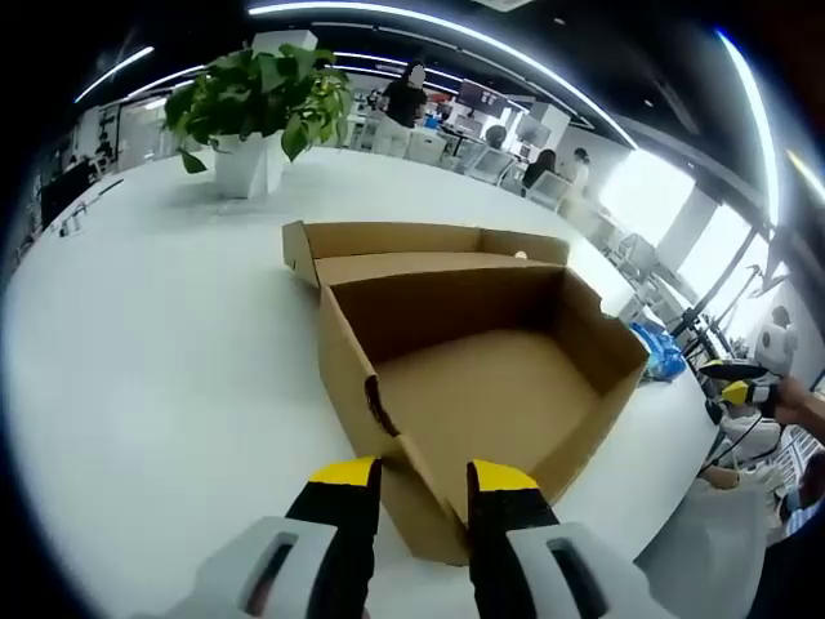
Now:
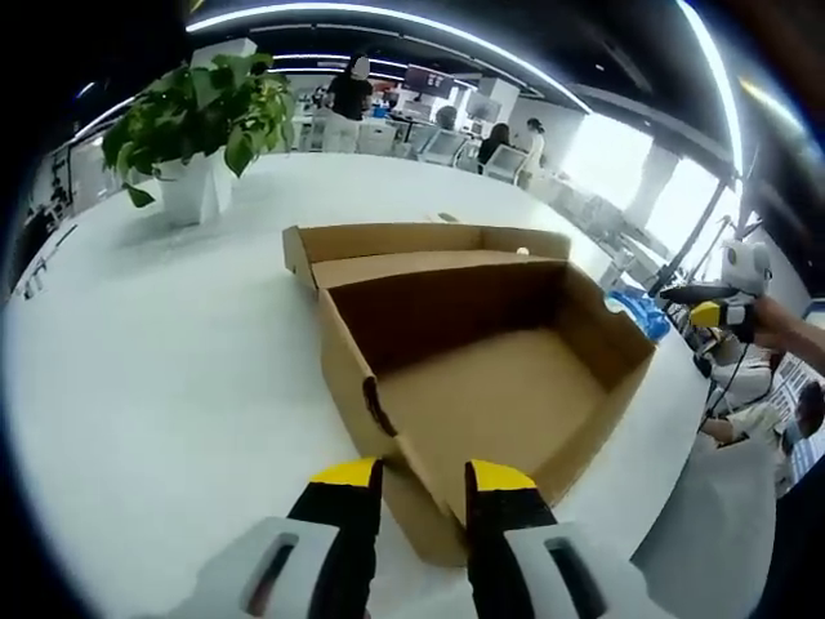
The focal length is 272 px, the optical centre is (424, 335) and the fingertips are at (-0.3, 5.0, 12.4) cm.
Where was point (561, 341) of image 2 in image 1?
[558, 347]
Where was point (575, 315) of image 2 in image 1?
[572, 322]
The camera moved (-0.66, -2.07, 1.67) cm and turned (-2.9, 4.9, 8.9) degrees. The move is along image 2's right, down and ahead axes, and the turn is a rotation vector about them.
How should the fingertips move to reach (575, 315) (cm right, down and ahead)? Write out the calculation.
Same point in image 1: (572, 322)
Lens distortion: too large to triangulate
Estimated depth ≈ 28.5 cm
Right of the camera ≈ 17.8 cm
Down from the camera ≈ -2.4 cm
Offset = (right, down, depth) - fingertips = (17.8, -2.4, 28.5) - (-0.3, 5.0, 12.4) = (18.1, -7.4, 16.1) cm
Between the fingers? no
